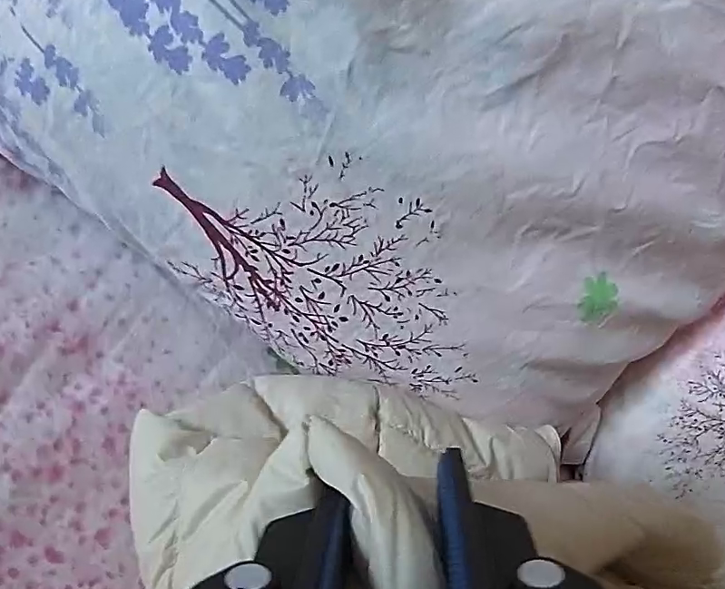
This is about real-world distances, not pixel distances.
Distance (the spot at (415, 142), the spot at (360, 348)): 81 mm
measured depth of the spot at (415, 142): 182 mm
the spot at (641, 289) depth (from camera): 240 mm
